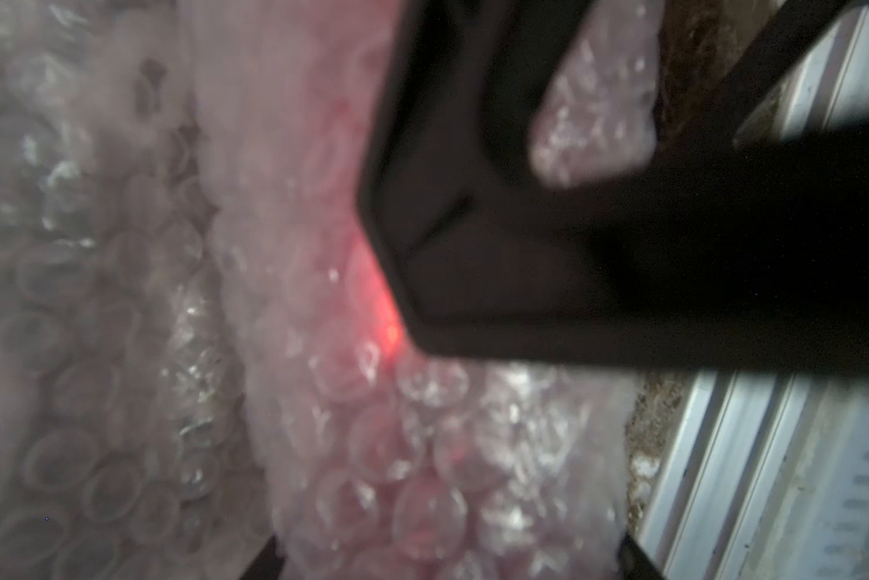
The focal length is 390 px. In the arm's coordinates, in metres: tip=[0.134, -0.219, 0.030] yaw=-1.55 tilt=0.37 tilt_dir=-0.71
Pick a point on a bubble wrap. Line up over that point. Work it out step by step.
Bubble wrap: at (86, 491)
Spot straight below the gripper: (433, 440)
Offset right in the picture ≈ -0.086 m
Offset up in the picture ≈ 0.001 m
Picture right, in the arm's axes = (cos(yaw), sin(yaw)) = (cos(-1.55), sin(-1.55)) = (0.021, -1.000)
Picture up, in the arm's axes = (-sin(yaw), cos(yaw)) = (1.000, 0.021)
Move = offset right × picture right + offset up × picture up = -0.086 × (0.021, -1.000) + 0.001 × (1.000, 0.021) = (-0.001, 0.086) m
Target = tip + move = (0.134, -0.219) + (-0.001, 0.086) = (0.133, -0.133) m
Distance to move = √((-0.001)² + 0.086²) = 0.086 m
Lined up already (within 0.02 m)? 0.086 ≥ 0.02, so no
